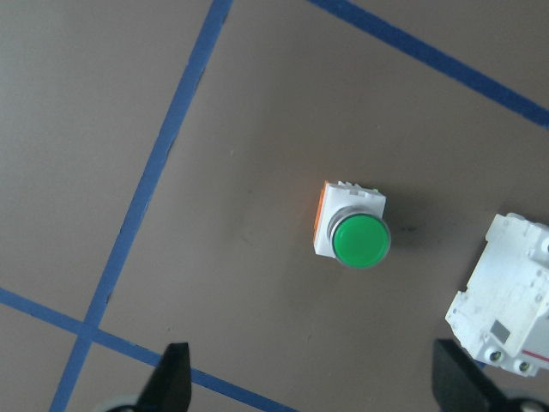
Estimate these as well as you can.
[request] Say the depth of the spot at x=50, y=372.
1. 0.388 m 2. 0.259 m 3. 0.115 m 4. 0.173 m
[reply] 2
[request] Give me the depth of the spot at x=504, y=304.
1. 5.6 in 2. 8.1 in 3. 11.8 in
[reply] 2
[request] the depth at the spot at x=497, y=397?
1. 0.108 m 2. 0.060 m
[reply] 1
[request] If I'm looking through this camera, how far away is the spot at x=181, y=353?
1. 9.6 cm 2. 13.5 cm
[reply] 2
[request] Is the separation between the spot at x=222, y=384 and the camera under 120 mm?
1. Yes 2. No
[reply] 2
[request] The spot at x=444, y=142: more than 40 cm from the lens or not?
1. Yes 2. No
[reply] 2
